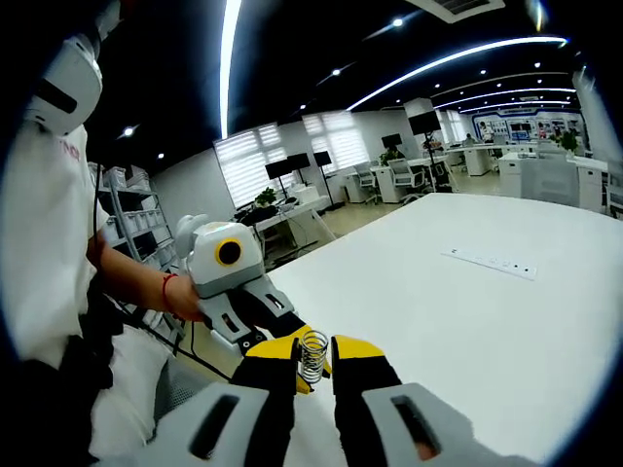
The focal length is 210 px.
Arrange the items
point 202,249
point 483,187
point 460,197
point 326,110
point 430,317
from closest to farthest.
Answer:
point 202,249, point 430,317, point 460,197, point 483,187, point 326,110

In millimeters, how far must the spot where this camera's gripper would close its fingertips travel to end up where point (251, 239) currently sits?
116

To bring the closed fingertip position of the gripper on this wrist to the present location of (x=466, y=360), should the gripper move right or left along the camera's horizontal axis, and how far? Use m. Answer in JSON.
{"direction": "right", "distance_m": 0.225}

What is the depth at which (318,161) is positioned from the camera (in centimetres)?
471.4

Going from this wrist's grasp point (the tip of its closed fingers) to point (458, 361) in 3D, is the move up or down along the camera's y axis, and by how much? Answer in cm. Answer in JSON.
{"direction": "down", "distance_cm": 12.2}

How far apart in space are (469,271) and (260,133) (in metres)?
4.962

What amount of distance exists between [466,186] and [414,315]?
448.9 centimetres

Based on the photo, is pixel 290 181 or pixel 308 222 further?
pixel 290 181

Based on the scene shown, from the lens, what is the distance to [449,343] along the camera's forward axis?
253 mm

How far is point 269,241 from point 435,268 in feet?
11.071

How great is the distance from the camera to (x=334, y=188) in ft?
16.736

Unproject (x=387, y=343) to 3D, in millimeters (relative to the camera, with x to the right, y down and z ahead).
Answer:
(127, 182, 313)

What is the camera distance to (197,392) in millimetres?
213

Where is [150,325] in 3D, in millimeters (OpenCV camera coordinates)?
(-1541, 789, 1321)

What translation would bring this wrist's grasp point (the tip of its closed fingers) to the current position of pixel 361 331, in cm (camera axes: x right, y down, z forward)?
(8.5, 11.5, 24.0)

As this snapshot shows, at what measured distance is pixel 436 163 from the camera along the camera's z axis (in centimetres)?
326.8

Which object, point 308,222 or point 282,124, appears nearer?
point 308,222

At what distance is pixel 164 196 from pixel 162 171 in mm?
593

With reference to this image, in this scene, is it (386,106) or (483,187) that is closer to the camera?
(483,187)

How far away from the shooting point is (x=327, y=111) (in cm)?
472.6

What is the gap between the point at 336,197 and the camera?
515.4cm

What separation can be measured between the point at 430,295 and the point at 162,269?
285.1cm

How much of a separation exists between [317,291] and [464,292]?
0.379 meters

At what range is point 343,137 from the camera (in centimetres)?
499.6

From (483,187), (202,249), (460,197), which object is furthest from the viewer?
(483,187)

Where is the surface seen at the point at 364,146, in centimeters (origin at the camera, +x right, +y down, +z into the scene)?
(137.4, -266.6, 523.8)

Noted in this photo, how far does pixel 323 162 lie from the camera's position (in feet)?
15.585
